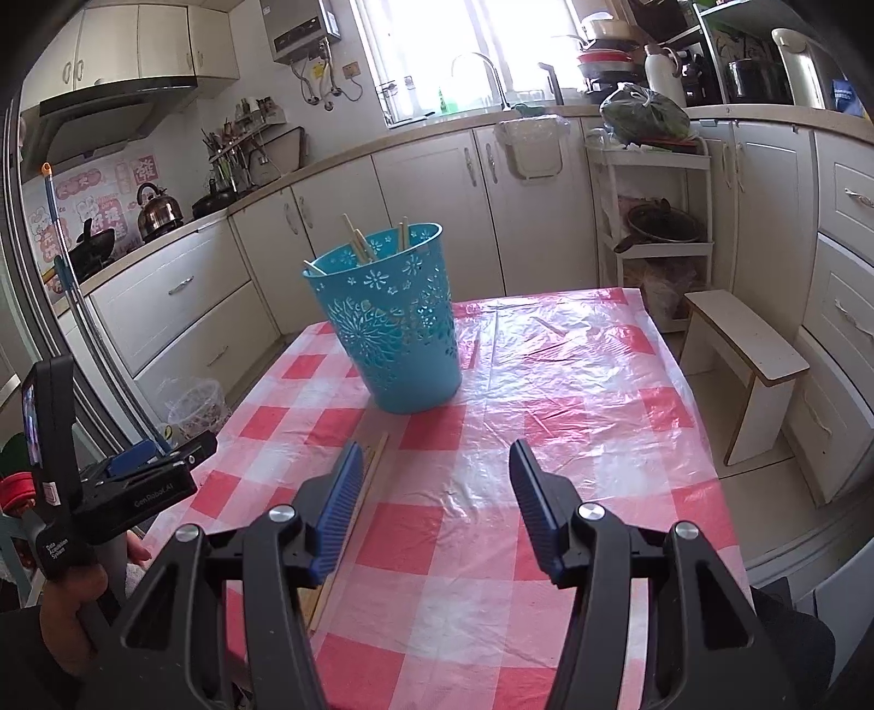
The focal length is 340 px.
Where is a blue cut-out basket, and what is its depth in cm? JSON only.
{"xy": [389, 309], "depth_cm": 25.7}
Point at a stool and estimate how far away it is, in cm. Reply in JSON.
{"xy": [724, 329], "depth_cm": 53.7}
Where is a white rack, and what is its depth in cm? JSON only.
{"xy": [614, 161], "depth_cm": 68.4}
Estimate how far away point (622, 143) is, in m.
0.667
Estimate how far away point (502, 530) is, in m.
0.202
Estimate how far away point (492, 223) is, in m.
1.096
